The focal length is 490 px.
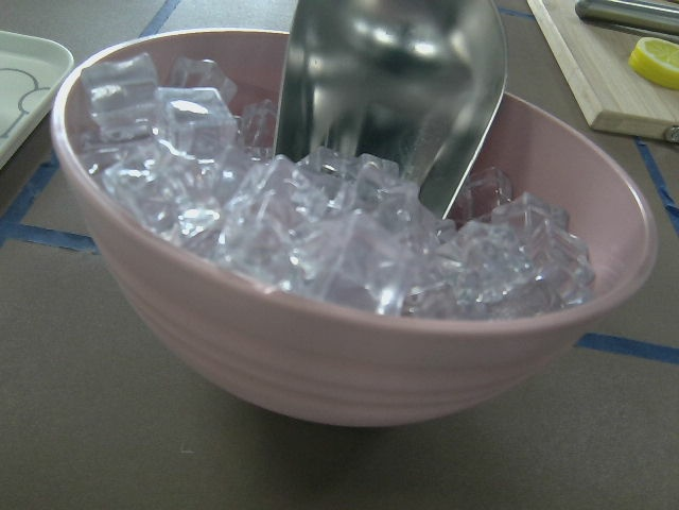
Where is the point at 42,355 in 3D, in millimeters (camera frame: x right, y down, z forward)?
(-126, 41, 209)

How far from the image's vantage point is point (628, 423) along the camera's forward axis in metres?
0.23

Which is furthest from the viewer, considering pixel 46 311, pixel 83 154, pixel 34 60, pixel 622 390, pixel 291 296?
pixel 34 60

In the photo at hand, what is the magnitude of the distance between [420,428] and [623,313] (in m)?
0.14

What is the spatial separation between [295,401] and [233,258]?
0.05 meters

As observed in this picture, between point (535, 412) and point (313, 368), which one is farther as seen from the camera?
point (535, 412)

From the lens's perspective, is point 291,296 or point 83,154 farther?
point 83,154

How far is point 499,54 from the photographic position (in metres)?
0.21

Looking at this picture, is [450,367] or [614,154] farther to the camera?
[614,154]

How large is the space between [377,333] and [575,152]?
0.482 ft

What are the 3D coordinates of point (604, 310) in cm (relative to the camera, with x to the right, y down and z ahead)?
(7.2, 1.4, 13.4)

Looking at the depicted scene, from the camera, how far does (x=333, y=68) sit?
8.52 inches

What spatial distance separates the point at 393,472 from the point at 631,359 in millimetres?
147

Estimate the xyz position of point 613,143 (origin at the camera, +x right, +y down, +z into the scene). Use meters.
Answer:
(0.215, -0.089, 0.387)

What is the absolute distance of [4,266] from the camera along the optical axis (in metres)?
0.23

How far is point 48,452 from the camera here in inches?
7.33

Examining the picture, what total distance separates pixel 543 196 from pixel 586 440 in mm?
113

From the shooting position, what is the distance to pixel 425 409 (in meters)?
0.13

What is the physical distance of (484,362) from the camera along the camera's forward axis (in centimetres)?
11.6

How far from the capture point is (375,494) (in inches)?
7.69

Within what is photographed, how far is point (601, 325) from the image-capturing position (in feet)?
0.88

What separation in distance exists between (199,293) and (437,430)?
0.15 m

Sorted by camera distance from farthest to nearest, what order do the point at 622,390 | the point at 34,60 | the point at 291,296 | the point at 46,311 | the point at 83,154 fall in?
the point at 34,60
the point at 622,390
the point at 46,311
the point at 83,154
the point at 291,296
